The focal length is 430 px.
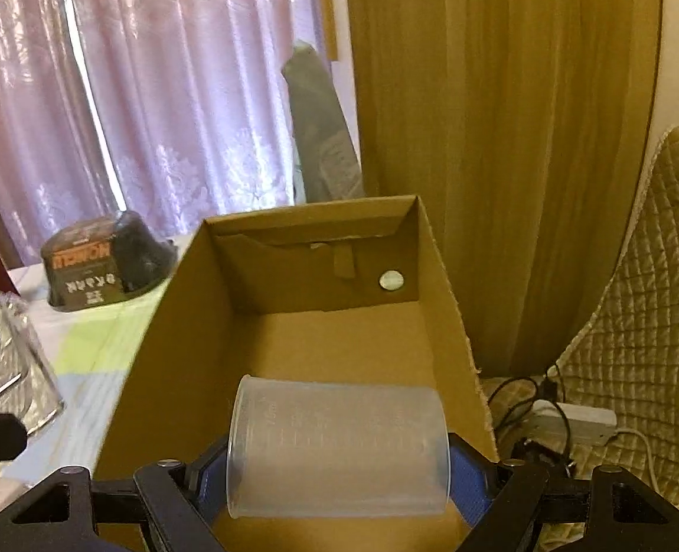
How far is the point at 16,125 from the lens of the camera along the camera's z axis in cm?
121.9

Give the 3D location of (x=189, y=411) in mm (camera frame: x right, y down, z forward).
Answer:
(-121, 106, 329)

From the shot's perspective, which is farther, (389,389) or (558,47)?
(558,47)

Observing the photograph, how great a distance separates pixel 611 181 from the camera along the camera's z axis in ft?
2.130

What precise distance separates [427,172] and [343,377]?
368mm

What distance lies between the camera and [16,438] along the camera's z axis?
11.0 centimetres

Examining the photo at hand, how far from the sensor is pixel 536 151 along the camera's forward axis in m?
0.621

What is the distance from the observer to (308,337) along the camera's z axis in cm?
44.7

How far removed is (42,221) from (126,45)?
2.461ft

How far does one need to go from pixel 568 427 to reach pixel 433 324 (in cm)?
41.3

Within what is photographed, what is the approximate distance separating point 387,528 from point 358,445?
7.71 inches

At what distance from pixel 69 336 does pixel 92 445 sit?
0.196 meters

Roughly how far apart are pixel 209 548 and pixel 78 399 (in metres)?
0.445

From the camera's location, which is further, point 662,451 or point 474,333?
point 474,333

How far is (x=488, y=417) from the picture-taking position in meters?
0.194

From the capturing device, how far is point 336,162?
1.521ft

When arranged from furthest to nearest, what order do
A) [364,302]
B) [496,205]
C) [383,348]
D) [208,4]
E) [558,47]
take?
[208,4], [496,205], [558,47], [364,302], [383,348]

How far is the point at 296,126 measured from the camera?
38.5 centimetres

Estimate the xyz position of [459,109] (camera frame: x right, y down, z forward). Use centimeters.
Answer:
(16.8, -24.0, 58.2)

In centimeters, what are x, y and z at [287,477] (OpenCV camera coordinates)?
(-1.5, 5.7, 11.6)

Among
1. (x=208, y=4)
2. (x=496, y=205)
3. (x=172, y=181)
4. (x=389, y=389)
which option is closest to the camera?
(x=389, y=389)

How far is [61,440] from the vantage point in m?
0.360

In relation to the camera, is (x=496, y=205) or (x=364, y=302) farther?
(x=496, y=205)
